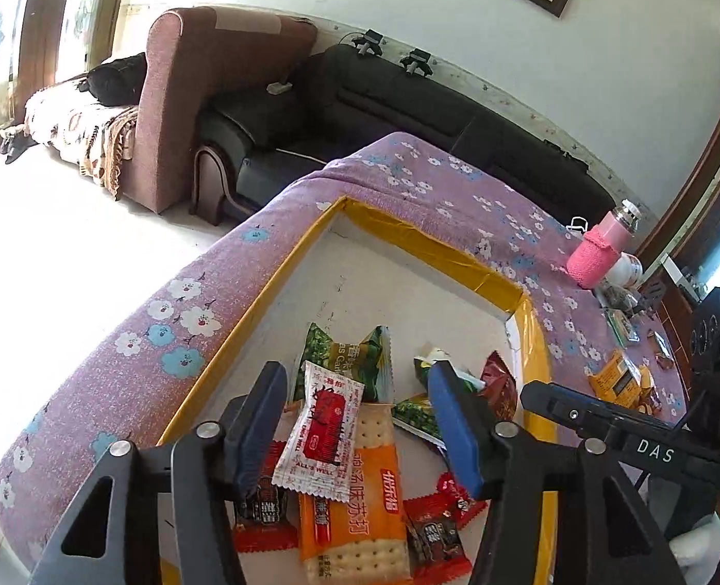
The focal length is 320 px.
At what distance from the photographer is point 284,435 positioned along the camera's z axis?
144 millimetres

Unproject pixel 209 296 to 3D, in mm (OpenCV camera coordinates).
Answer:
(-103, 3, 202)

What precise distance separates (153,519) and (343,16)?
1.948 meters

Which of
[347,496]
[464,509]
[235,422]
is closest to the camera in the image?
[235,422]

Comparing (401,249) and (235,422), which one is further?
(401,249)

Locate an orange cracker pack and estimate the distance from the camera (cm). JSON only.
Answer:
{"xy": [352, 510], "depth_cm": 13.1}

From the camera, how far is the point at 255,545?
4.37 inches

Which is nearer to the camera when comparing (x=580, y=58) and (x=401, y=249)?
(x=401, y=249)

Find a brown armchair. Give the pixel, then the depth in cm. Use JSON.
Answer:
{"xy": [208, 97], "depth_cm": 97.6}

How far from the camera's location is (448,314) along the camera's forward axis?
11.25 inches

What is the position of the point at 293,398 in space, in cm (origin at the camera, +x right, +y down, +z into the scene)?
(-3.6, 5.7, 16.2)

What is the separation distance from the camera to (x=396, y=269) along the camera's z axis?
0.295 metres

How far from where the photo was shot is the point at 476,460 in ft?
0.224

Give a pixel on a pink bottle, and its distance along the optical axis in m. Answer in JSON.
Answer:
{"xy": [602, 252], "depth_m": 0.430}

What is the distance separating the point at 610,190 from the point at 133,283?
2.375m

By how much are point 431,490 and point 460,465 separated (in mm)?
122

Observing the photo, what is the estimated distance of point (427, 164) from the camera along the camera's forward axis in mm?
567

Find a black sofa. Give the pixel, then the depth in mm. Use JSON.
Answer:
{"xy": [424, 102], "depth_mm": 1255}

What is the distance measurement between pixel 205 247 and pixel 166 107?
0.593 meters

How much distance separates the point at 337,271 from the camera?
0.261 m

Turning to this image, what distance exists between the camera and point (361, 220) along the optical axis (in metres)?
0.294
